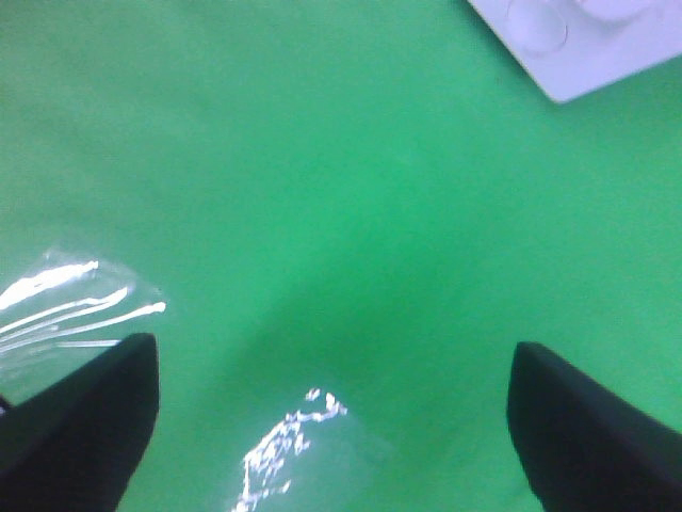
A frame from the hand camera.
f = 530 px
<question>Estimate the distance from the camera to the surface at (429, 236).</question>
<answer>298mm.</answer>
<question>How far away does the surface at (391, 67) sit from the point where this was shot?</question>
<answer>295mm.</answer>
<question>Which is nearer to us in this shot, the surface at (599, 292) or the surface at (224, 288)?</question>
<answer>The surface at (224, 288).</answer>
<question>Say how far the surface at (429, 236) is from the surface at (632, 305).</question>
<answer>139mm.</answer>
<question>Would you say the surface at (632, 305) sits under 200mm away from the camera? (yes/no)</question>
<answer>No.</answer>
<question>Give me the range from the camera to the surface at (653, 395).</question>
<answer>332mm.</answer>
